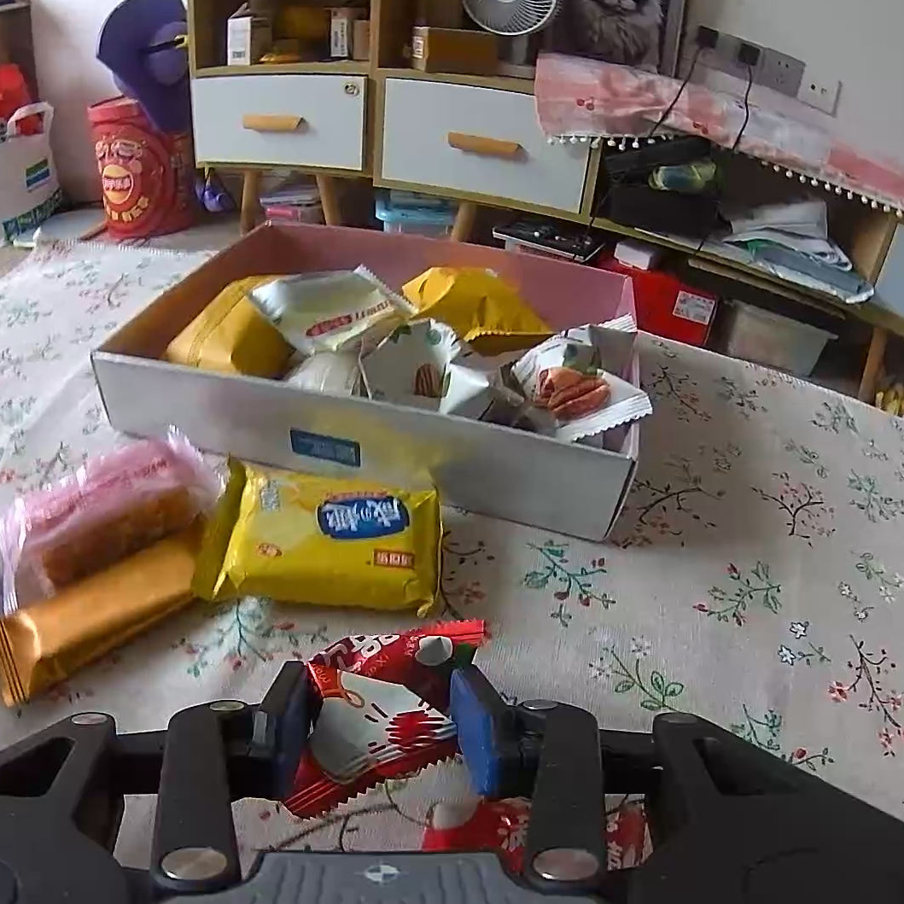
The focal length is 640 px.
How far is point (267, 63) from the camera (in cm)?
92.9
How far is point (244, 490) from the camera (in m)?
0.241
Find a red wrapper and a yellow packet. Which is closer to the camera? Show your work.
Red wrapper: at (630, 846), depth: about 16.7 cm
Yellow packet: at (284, 533), depth: about 22.5 cm
Compare the depths: 16.7 < 22.5
Closer to the camera: red wrapper
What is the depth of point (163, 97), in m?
1.045
